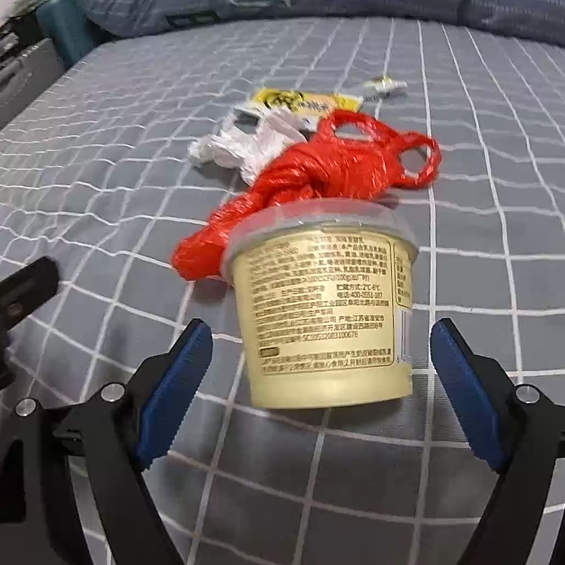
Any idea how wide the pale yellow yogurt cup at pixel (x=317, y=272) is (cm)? 6.4 cm
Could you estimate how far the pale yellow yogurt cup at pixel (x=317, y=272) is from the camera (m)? 0.111 m
